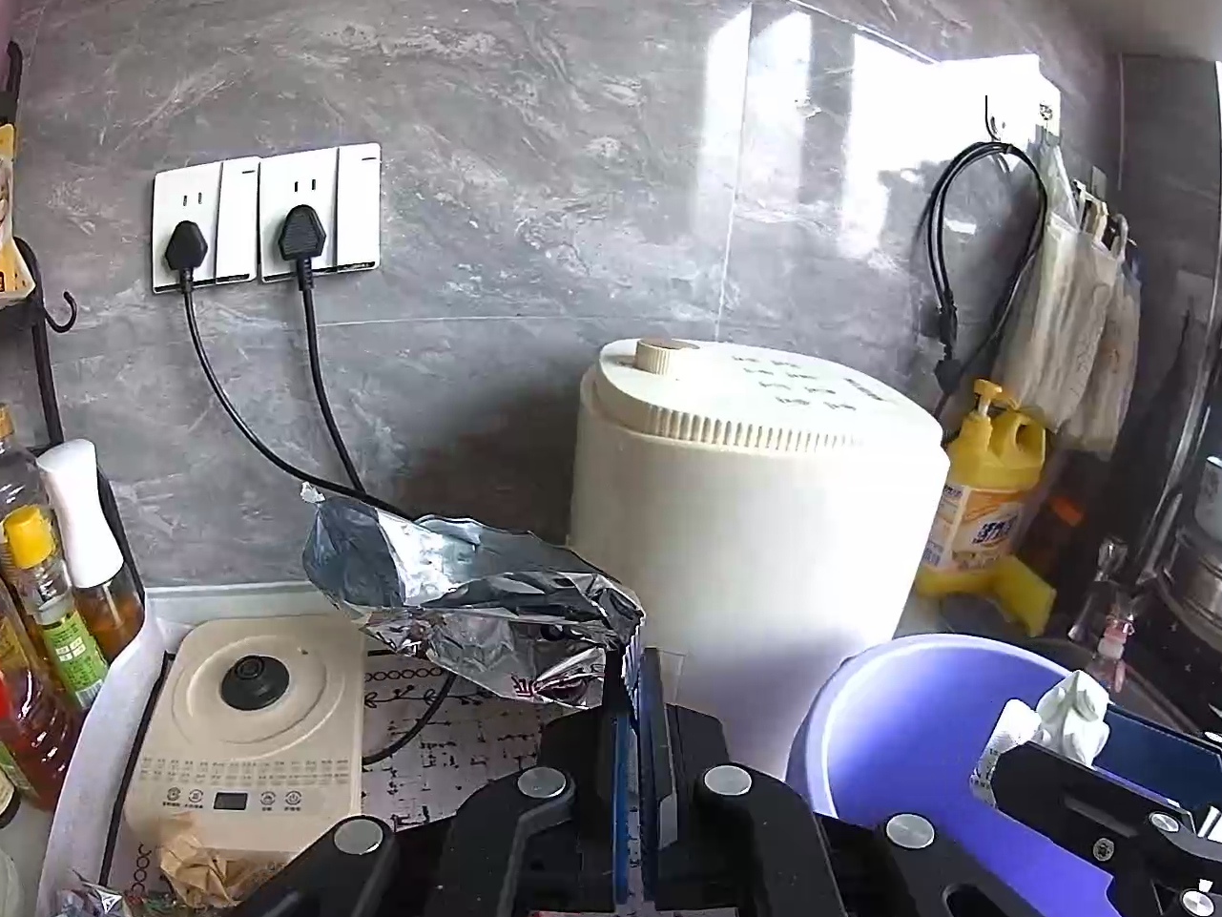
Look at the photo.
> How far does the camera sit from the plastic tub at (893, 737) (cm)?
That's 27.2cm.
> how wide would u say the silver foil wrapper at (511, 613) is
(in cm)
That'd be about 3.2cm.
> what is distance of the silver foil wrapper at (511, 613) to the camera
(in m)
It's roughly 0.117m from the lens.
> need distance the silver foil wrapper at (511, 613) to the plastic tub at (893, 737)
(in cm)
Estimated: 24.5cm.
